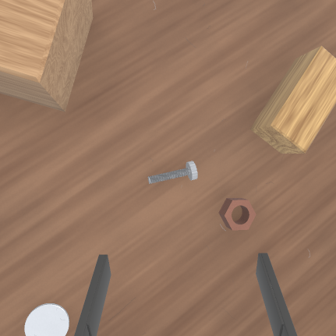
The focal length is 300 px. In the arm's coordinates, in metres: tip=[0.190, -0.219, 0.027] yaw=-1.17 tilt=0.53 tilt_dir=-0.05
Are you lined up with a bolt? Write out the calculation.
Bolt: pixel (176, 174)
Going straight down, the gripper lands at: (159, 231)
Error right in the picture ≈ 0.011 m
Error up in the picture ≈ 0.037 m
Picture right, in the arm's axes = (cos(yaw), sin(yaw)) = (cos(-1.17), sin(-1.17)) = (0.390, -0.921)
Picture up, in the arm's axes = (-sin(yaw), cos(yaw)) = (0.921, 0.390)
Move = error right * picture right + error up * picture up = 0.011 * (0.390, -0.921) + 0.037 * (0.921, 0.390) = (0.038, 0.004) m
New position = tip + move = (0.190, -0.219) + (0.038, 0.004) = (0.228, -0.215) m
Length of the move = sqrt(0.038^2 + 0.004^2) = 0.038 m
Lined up (within 0.02 m)? 0.038 >= 0.02, so no
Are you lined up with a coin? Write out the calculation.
Coin: pixel (47, 321)
Going straight down, the gripper lands at: (159, 231)
Error right in the picture ≈ -0.067 m
Error up in the picture ≈ -0.046 m
Picture right, in the arm's axes = (cos(yaw), sin(yaw)) = (cos(-1.17), sin(-1.17)) = (0.390, -0.921)
Picture up, in the arm's axes = (-sin(yaw), cos(yaw)) = (0.921, 0.390)
Move = error right * picture right + error up * picture up = -0.067 * (0.390, -0.921) + (-0.046) * (0.921, 0.390) = (-0.068, 0.044) m
New position = tip + move = (0.190, -0.219) + (-0.068, 0.044) = (0.122, -0.175) m
Length of the move = sqrt((-0.068)^2 + 0.044^2) = 0.081 m
Lined up (within 0.02 m)? 0.081 >= 0.02, so no
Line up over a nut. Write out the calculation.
Nut: pixel (245, 215)
Going straight down, the gripper lands at: (159, 231)
Error right in the picture ≈ 0.059 m
Error up in the picture ≈ 0.008 m
Picture right, in the arm's axes = (cos(yaw), sin(yaw)) = (cos(-1.17), sin(-1.17)) = (0.390, -0.921)
Picture up, in the arm's axes = (-sin(yaw), cos(yaw)) = (0.921, 0.390)
Move = error right * picture right + error up * picture up = 0.059 * (0.390, -0.921) + 0.008 * (0.921, 0.390) = (0.030, -0.051) m
New position = tip + move = (0.190, -0.219) + (0.030, -0.051) = (0.220, -0.270) m
Length of the move = sqrt(0.030^2 + (-0.051)^2) = 0.059 m
Lined up before moving (within 0.02 m)? 0.059 >= 0.02, so no
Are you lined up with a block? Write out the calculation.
Block: pixel (6, 26)
Going straight down, the gripper lands at: (159, 231)
Error right in the picture ≈ -0.066 m
Error up in the picture ≈ 0.095 m
Picture right, in the arm's axes = (cos(yaw), sin(yaw)) = (cos(-1.17), sin(-1.17)) = (0.390, -0.921)
Picture up, in the arm's axes = (-sin(yaw), cos(yaw)) = (0.921, 0.390)
Move = error right * picture right + error up * picture up = -0.066 * (0.390, -0.921) + 0.095 * (0.921, 0.390) = (0.062, 0.098) m
New position = tip + move = (0.190, -0.219) + (0.062, 0.098) = (0.252, -0.121) m
Length of the move = sqrt(0.062^2 + 0.098^2) = 0.116 m
Lined up (within 0.02 m)? 0.116 >= 0.02, so no
